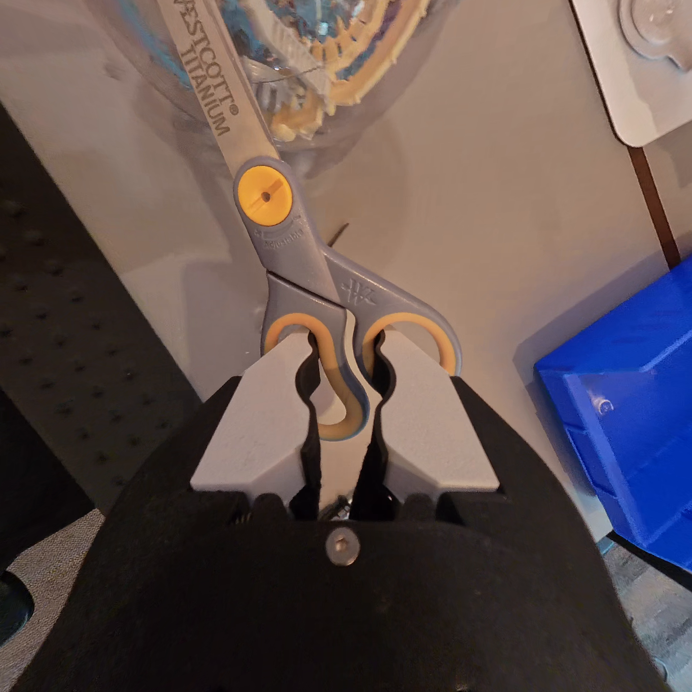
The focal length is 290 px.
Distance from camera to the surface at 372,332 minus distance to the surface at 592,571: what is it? The depth of the surface at 372,332 minus the depth of the surface at 592,571 comes out to 0.065 m.
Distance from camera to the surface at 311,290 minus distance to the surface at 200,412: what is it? The depth of the surface at 311,290 minus the depth of the surface at 200,412 comes out to 0.026 m.
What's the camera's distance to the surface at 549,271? The photo places the surface at 549,271 at a depth of 0.302 m.
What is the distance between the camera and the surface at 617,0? The photo places the surface at 617,0 at a depth of 0.293 m.
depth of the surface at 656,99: The camera's distance to the surface at 656,99 comes out to 0.310 m.
